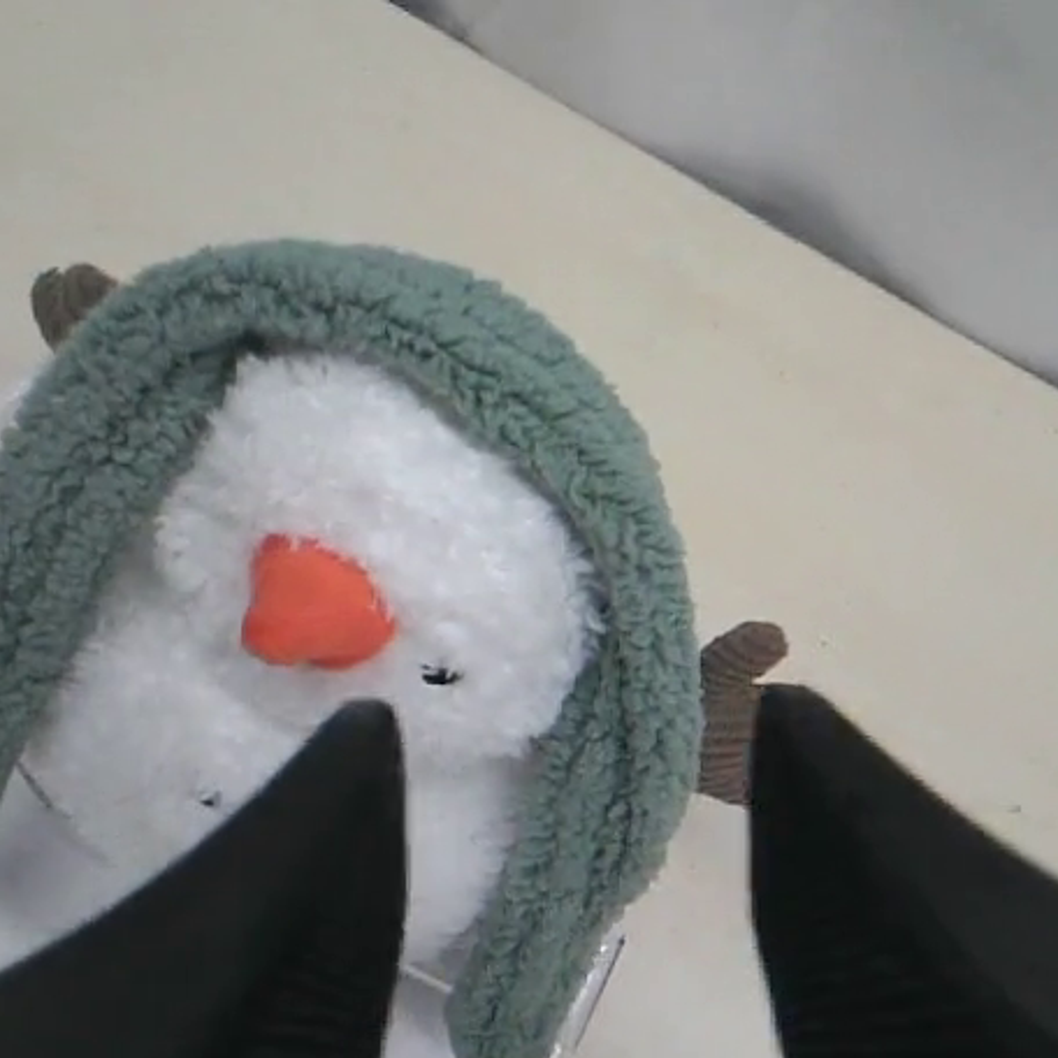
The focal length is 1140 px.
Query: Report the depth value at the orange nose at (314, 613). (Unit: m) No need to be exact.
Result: roughly 0.21 m
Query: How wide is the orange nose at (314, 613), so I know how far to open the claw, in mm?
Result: roughly 26 mm
